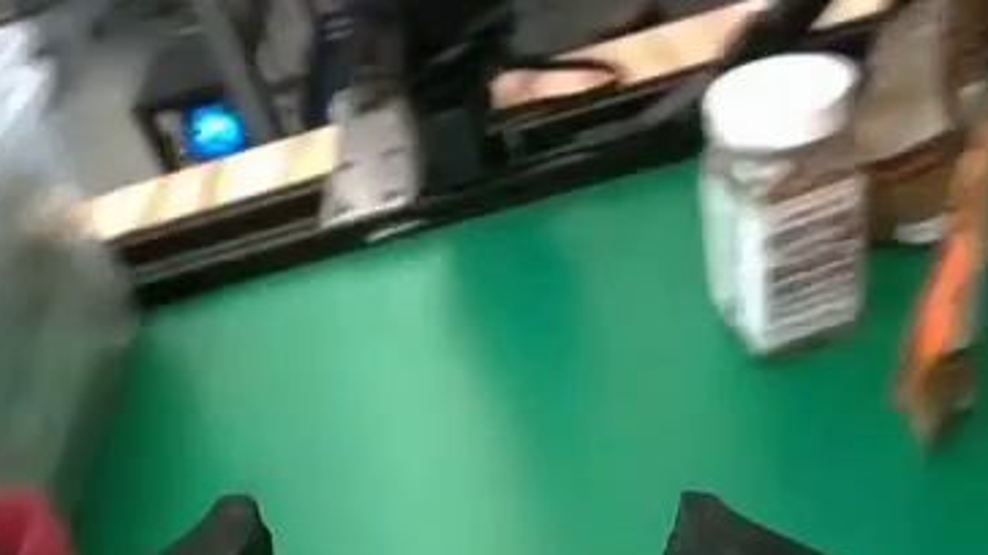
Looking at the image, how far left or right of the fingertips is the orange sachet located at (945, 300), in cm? Close to 16.7 cm right.
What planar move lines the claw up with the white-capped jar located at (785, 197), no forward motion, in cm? Go 13.1 cm right and 1.3 cm up.
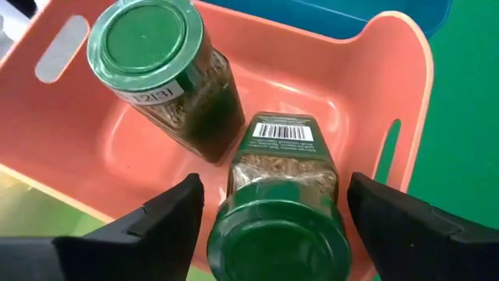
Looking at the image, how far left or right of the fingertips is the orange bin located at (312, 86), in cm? Close to 3.5 cm right.
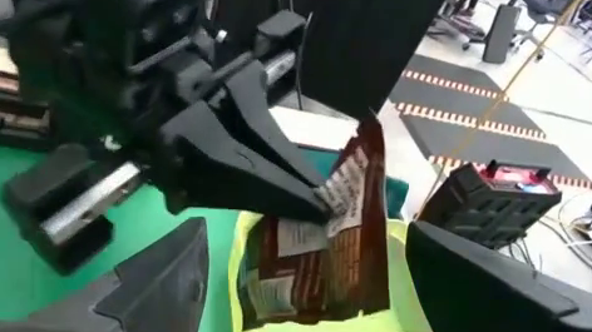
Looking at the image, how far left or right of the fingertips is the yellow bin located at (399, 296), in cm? Close to 11.5 cm right.
